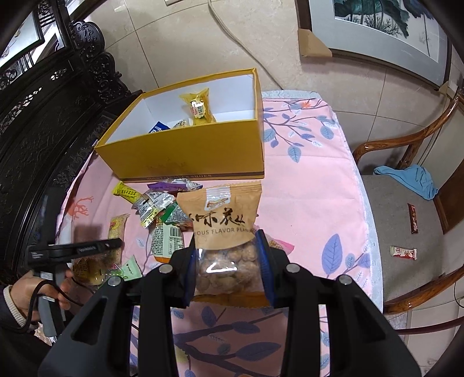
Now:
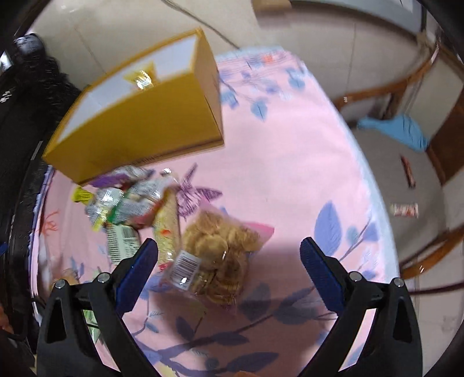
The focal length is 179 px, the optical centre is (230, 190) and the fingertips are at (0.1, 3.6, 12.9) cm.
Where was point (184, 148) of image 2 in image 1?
[233, 174]
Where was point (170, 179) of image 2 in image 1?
[221, 197]
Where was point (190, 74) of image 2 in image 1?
[251, 121]
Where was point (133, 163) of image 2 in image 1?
[185, 176]
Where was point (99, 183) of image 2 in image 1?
[154, 186]
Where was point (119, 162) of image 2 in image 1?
[171, 172]
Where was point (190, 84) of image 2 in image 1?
[250, 128]
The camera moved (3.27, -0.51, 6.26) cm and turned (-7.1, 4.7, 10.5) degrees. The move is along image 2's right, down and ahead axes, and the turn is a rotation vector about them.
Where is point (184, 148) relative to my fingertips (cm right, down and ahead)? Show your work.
Same point in image 1: (233, 174)
Lens distortion: small
Corrected for the turn = (233, 174) rotated by (7.1, -4.7, -10.5) degrees = (213, 152)
Disparity in x = 213 − 184 = 29 px
Pixels from centre = 213 − 230 = -17 px
Depth = (focal length × move right − pixels from centre × move ahead) / disparity = (179 × 3.27 − (-17) × 6.26) / 29 = (585.33 − (-106.42)) / 29 = 691.75 / 29 = 23.9 cm
Right of the camera ≈ -6.3 cm
Down from the camera ≈ -5.8 cm
From the fingertips = (right, down, depth) − fingertips = (-6.3, -5.8, 23.9) − (0.1, 3.6, 12.9) = (-6.4, -9.4, 11.0) cm
Between the fingers? no
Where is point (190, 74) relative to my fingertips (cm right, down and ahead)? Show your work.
Same point in image 1: (251, 121)
Lens distortion: too large to triangulate
Estimated depth ≈ 13.5 cm
Right of the camera ≈ -3.6 cm
Down from the camera ≈ -10.5 cm
From the fingertips = (right, down, depth) − fingertips = (-3.6, -10.5, 13.5) − (0.1, 3.6, 12.9) = (-3.7, -14.1, 0.6) cm
Between the fingers? no
